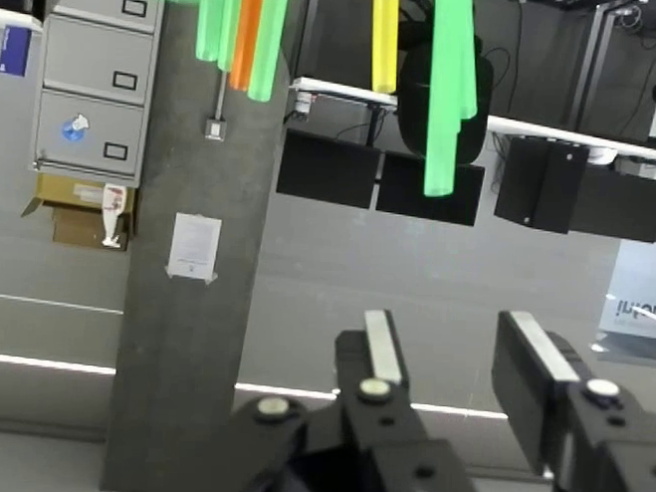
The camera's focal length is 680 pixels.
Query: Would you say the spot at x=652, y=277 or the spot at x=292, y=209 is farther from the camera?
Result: spot at x=652, y=277
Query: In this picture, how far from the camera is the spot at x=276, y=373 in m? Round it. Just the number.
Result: 4.0
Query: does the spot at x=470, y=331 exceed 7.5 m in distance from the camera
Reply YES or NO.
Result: NO
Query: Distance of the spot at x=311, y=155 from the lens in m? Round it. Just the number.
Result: 3.4
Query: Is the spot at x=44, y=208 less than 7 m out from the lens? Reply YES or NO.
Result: YES
